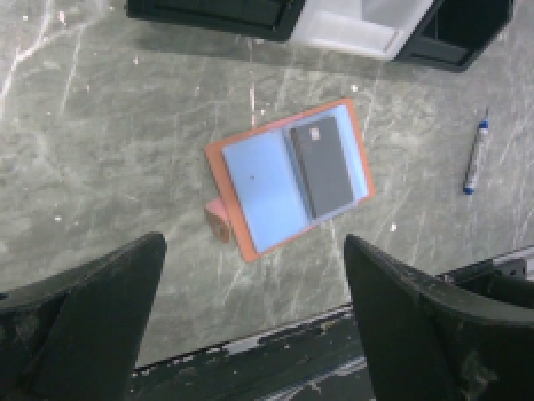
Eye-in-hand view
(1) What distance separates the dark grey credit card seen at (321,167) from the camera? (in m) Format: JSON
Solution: {"value_m": 0.304}
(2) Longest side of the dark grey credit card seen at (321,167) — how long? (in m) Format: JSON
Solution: {"value_m": 0.085}
